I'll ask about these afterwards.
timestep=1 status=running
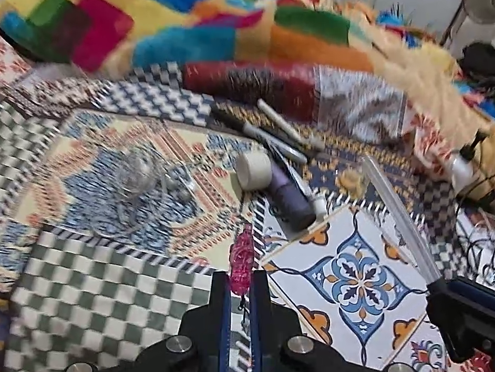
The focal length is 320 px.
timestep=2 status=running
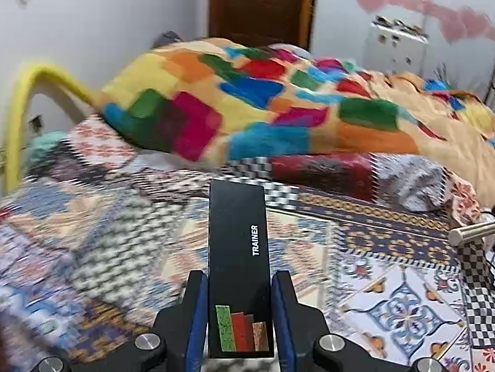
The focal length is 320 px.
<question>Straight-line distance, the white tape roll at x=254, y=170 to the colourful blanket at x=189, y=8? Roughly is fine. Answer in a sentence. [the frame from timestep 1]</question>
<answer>The Euclidean distance from the white tape roll at x=254, y=170 to the colourful blanket at x=189, y=8 measures 47 centimetres.</answer>
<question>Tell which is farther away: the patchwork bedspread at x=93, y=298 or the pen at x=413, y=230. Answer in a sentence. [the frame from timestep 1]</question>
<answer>Between the patchwork bedspread at x=93, y=298 and the pen at x=413, y=230, the more distant from the lens is the patchwork bedspread.</answer>
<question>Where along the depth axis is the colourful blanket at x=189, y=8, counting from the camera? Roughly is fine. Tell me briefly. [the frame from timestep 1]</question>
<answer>The depth of the colourful blanket at x=189, y=8 is 57 centimetres.</answer>
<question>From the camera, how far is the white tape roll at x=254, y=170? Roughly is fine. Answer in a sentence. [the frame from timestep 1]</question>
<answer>The distance from the camera to the white tape roll at x=254, y=170 is 31 centimetres.</answer>
